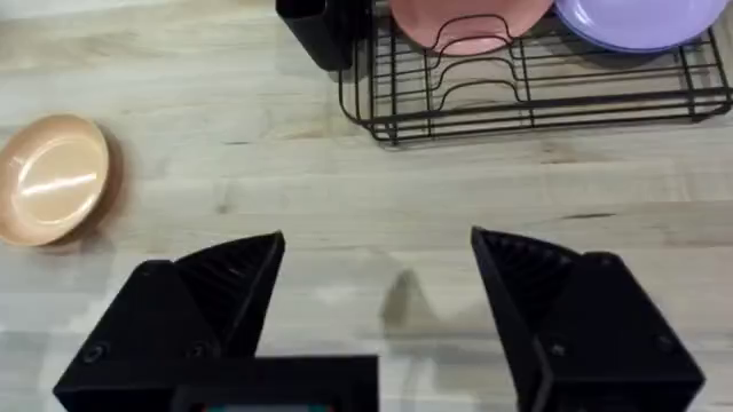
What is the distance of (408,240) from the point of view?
17.81 inches

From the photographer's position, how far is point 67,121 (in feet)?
1.823

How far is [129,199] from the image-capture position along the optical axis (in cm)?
52.6

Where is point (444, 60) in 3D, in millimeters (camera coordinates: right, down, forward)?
(88, -168, 500)

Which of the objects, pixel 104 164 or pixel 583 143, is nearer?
pixel 583 143

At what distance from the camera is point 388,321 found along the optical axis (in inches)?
17.08

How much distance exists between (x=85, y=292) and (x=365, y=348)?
1.139 feet

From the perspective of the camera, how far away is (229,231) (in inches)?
19.32

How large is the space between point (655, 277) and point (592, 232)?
0.068m

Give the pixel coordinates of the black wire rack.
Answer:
(538,97)

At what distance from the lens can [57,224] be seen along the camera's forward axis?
52.9 cm

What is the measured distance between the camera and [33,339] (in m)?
0.496

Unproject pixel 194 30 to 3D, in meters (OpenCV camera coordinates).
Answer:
(-0.247, -0.237, 0.582)

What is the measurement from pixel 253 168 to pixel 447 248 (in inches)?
9.78

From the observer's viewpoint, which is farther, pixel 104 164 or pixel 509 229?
pixel 104 164

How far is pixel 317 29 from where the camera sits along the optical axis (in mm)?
411

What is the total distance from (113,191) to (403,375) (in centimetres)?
42.2

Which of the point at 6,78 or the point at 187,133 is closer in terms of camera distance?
the point at 187,133

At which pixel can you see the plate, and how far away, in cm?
(52,177), 55.0 cm
